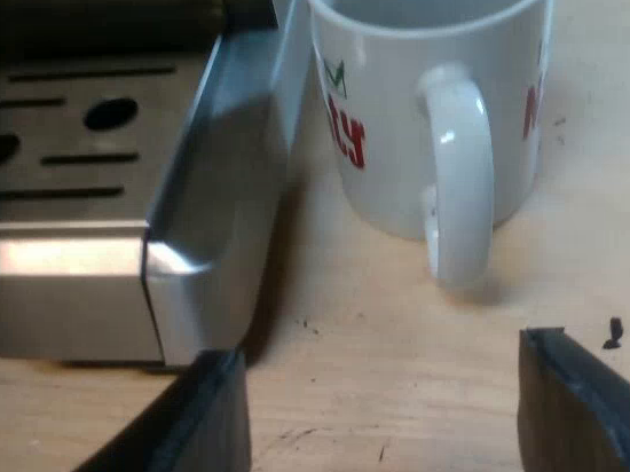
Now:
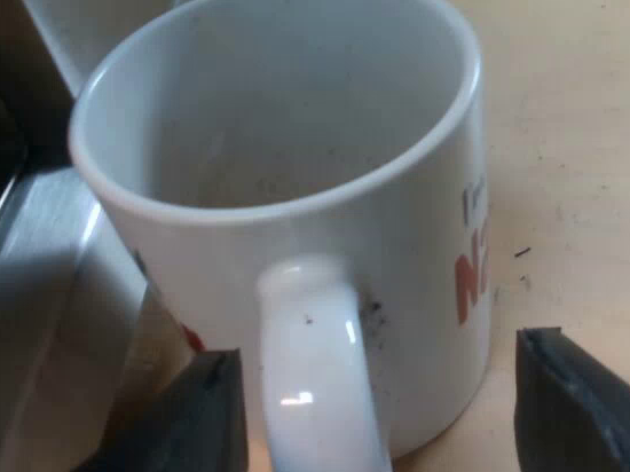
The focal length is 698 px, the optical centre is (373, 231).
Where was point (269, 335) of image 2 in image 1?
[431, 101]
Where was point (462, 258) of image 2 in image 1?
[532, 88]
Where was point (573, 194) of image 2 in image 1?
[599, 86]
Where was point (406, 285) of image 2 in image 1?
[499, 97]
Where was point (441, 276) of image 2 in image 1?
[519, 97]
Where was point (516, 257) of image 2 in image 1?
[555, 124]
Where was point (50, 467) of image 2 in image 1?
[264, 206]
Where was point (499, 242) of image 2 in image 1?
[543, 115]
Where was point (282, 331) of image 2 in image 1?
[439, 99]
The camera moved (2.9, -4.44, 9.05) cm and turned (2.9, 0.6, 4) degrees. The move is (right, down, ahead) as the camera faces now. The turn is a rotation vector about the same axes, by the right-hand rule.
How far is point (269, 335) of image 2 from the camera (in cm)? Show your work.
Match in image 1: (431, 101)
Lens distortion: small
Corrected for the turn = (431, 101) rotated by (-2.9, -0.6, -4) degrees = (415, 134)
Shift in y = 134 − 335 = -201 px
Pixels from centre = 134 − 231 = -97 px
Depth = (focal length × move down − pixels from centre × move ahead) / shift = (698 × (-4.44) − (-97) × 9.05) / (-201) = (-3099.12 − (-877.85)) / (-201) = -2221.27 / (-201) = 11.1 cm
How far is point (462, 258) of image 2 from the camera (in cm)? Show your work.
Match in image 1: (532, 88)
Lens distortion: small
Corrected for the turn = (532, 88) rotated by (-2.9, -0.6, -4) degrees = (514, 114)
Shift in y = 114 − 258 = -144 px
Pixels from centre = 114 − 231 = -117 px
Depth = (focal length × move down − pixels from centre × move ahead) / shift = (698 × (-4.44) − (-117) × 9.05) / (-144) = (-3099.12 − (-1058.85)) / (-144) = -2040.27 / (-144) = 14.2 cm
